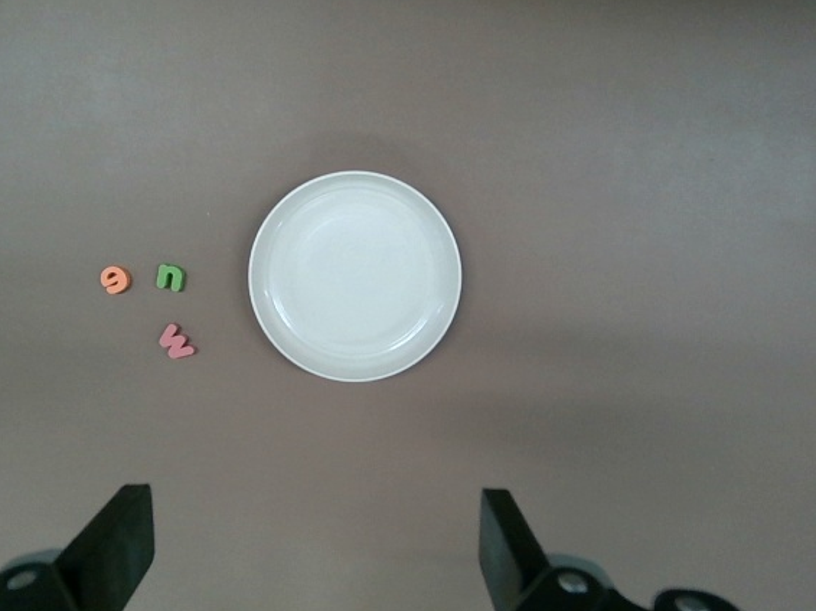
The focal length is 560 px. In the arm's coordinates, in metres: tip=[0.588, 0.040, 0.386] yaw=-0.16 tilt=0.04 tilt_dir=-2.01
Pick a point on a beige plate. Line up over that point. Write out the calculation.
Beige plate: at (355, 277)
Spot straight below the gripper: (347, 298)
Offset right in the image ≈ 0.008 m
Offset up in the image ≈ 0.021 m
Image right, in the arm's axes = (cos(yaw), sin(yaw)) = (cos(-0.16), sin(-0.16)) = (0.987, -0.159)
Image up, in the arm's axes = (-sin(yaw), cos(yaw)) = (0.159, 0.987)
Move = offset right · image right + offset up · image up = 0.008 · (0.987, -0.159) + 0.021 · (0.159, 0.987) = (0.011, 0.019) m
New position = tip + move = (0.588, 0.040) + (0.011, 0.019) = (0.599, 0.059) m
Length of the move = √(0.011² + 0.019²) = 0.022 m
Lined up to begin with (within 0.02 m)? 0.022 ≥ 0.02, so no
